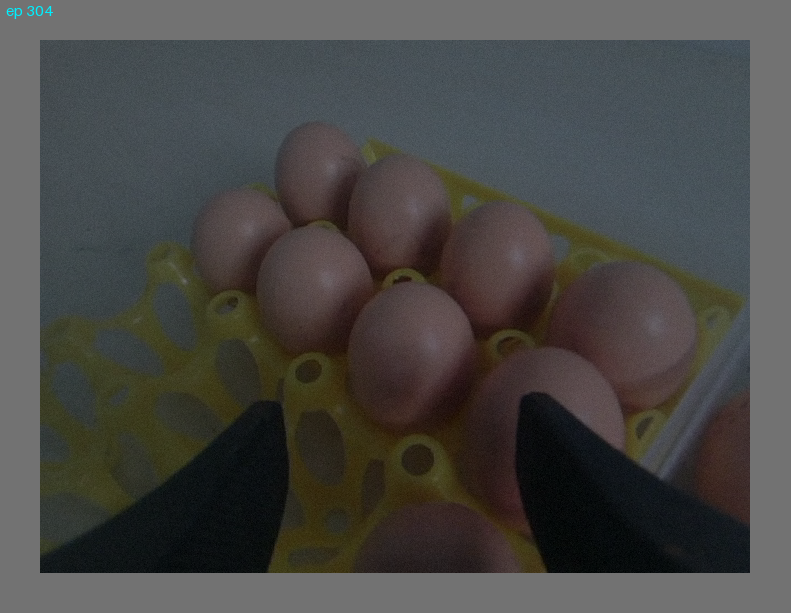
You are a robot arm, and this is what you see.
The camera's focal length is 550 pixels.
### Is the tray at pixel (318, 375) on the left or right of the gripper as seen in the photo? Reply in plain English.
Should be left.

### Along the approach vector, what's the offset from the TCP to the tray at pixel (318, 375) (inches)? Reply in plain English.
2.3 inches.

